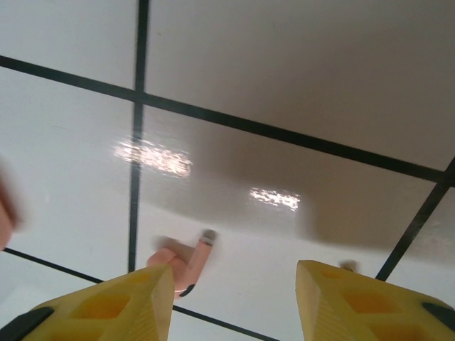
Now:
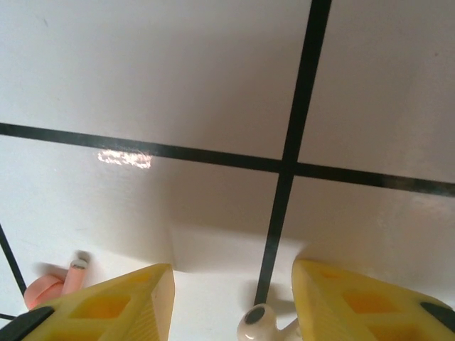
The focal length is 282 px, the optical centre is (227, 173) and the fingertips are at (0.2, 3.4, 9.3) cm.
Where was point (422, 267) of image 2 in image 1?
out of view
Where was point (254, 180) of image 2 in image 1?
[409, 185]
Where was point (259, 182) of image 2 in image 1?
[413, 187]
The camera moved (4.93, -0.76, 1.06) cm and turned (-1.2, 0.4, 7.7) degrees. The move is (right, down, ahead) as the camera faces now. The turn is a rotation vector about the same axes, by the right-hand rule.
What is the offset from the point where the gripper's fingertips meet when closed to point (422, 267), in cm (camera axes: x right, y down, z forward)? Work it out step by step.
In image 1: out of view, so can't triangulate
Depth by eye ≈ 8.3 cm
Right of the camera = (x − centre x) × depth / focal length = (422 − 227) × 8.3 / 282 = 5.7 cm
Down from the camera = (y − centre y) × depth / focal length = (267 − 173) × 8.3 / 282 = 2.8 cm
Offset = (right, down, depth) − fingertips = (5.7, 2.8, 8.3) − (0.2, 3.4, 9.3) = (5.5, -0.6, -1.0) cm
Is that point where the fingertips would close? no
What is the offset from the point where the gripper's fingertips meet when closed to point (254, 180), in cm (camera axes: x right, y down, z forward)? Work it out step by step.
In image 1: (409, 185)
Lens distortion: small
Corrected for the turn = (409, 185) rotated by (1.2, -0.4, -7.7) degrees = (406, 155)
Disparity in x = 406 − 254 = 152 px
Pixels from centre = 406 − 227 = 179 px
Depth = (focal length × move right − pixels from centre × move ahead) / disparity = (282 × 4.93 − 179 × 1.06) / 152 = (1390.26 − 189.74) / 152 = 1200.52 / 152 = 7.9 cm
Right of the camera = (x − centre x) × depth / focal length = (254 − 227) × 7.9 / 282 = 0.8 cm
Down from the camera = (y − centre y) × depth / focal length = (180 − 173) × 7.9 / 282 = 0.2 cm
Offset = (right, down, depth) − fingertips = (0.8, 0.2, 7.9) − (0.2, 3.4, 9.3) = (0.6, -3.2, -1.4) cm
Is that point where the fingertips would close? no
